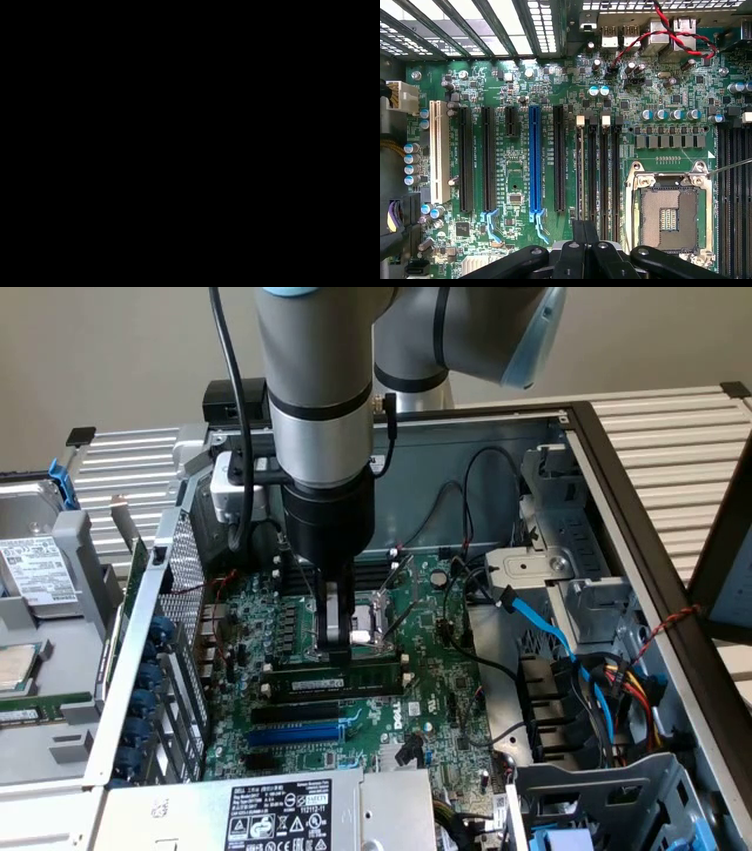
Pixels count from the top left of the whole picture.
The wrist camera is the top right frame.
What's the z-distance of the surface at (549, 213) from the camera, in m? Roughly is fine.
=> 0.20 m.
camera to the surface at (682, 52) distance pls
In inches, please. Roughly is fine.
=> 7 in.
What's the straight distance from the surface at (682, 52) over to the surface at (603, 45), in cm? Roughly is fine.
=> 6 cm.
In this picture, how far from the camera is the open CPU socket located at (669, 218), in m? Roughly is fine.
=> 0.20 m.
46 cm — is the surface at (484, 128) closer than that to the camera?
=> Yes.
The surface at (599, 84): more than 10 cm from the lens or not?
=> Yes.
